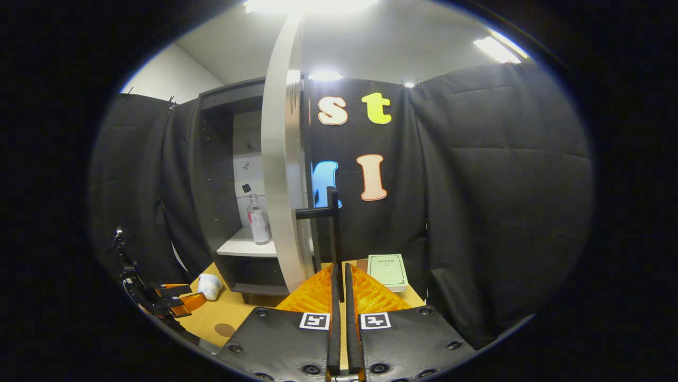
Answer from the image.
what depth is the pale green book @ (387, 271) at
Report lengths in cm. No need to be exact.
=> 63 cm
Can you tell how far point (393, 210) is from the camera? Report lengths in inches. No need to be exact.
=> 40 in
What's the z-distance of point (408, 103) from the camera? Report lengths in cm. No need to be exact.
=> 95 cm
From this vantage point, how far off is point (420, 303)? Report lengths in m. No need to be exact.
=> 0.50 m
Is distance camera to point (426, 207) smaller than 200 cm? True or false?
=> true
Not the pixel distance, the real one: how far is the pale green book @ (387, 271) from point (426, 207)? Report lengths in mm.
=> 517 mm
